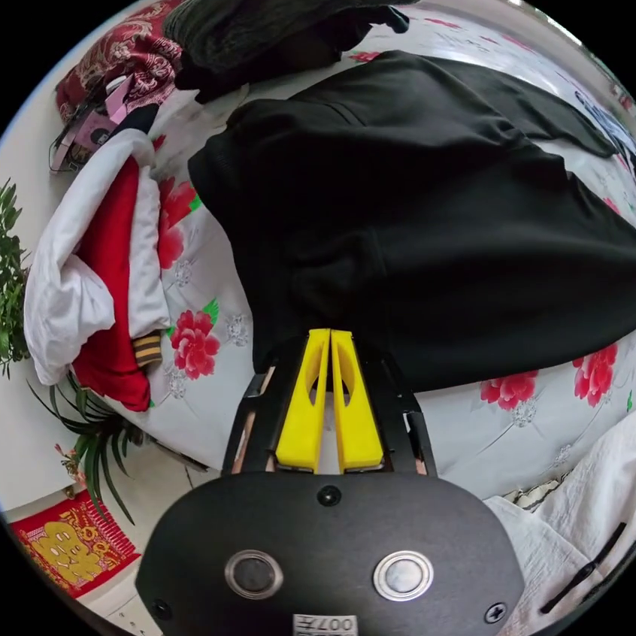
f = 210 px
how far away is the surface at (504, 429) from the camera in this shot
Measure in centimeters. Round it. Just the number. 14
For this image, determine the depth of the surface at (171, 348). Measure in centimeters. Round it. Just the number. 24
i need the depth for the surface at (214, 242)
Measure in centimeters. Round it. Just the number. 23
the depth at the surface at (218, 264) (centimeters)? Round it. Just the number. 23
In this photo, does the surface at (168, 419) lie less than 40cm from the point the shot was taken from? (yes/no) yes
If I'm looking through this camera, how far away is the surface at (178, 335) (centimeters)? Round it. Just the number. 24
